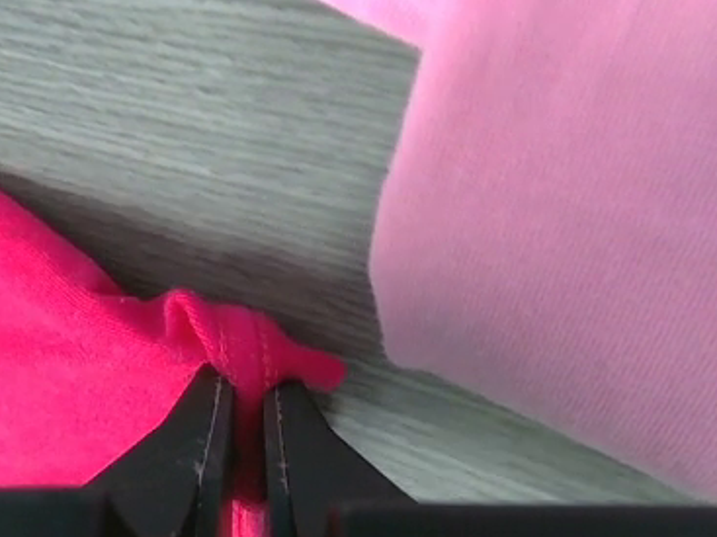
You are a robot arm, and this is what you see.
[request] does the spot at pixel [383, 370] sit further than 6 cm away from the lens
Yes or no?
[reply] Yes.
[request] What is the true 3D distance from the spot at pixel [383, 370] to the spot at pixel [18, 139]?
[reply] 9.5 cm.
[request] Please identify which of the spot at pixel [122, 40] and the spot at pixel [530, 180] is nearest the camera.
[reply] The spot at pixel [530, 180].
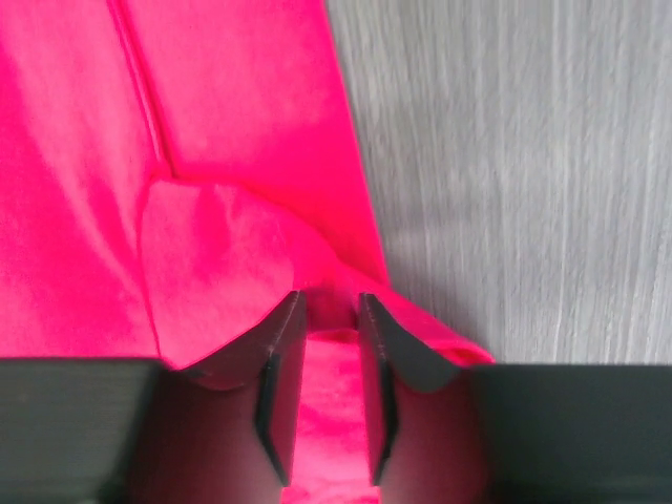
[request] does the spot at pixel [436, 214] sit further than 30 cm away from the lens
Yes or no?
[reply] No.
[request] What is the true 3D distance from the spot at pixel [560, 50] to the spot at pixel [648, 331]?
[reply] 17.4 cm.
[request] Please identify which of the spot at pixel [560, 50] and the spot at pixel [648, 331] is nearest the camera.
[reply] The spot at pixel [560, 50].
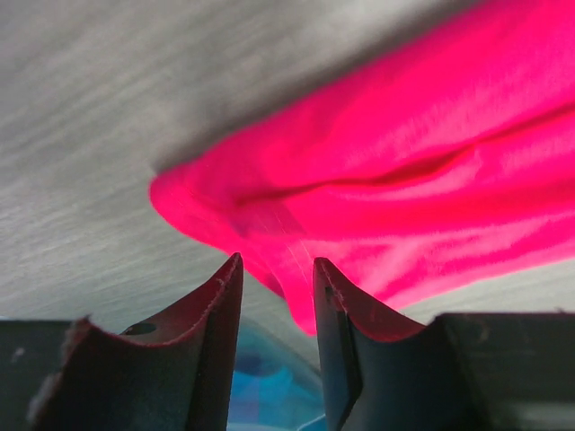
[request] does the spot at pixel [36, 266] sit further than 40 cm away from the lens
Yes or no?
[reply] No.
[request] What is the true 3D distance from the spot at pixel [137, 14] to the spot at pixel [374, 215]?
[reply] 11.5 cm.
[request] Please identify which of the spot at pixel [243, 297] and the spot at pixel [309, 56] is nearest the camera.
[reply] The spot at pixel [309, 56].
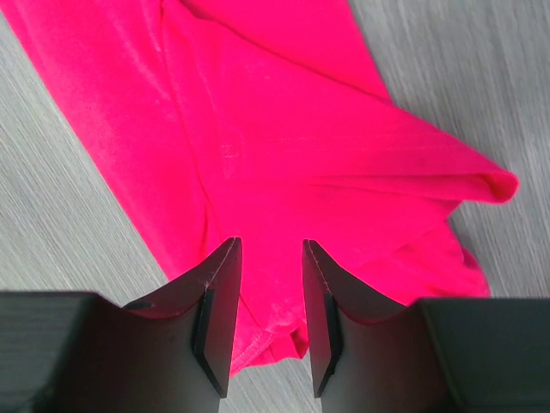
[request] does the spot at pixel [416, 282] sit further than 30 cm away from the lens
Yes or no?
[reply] No.
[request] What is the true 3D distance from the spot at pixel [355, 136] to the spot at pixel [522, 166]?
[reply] 9.7 cm.
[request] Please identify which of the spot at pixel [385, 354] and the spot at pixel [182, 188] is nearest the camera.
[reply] The spot at pixel [385, 354].
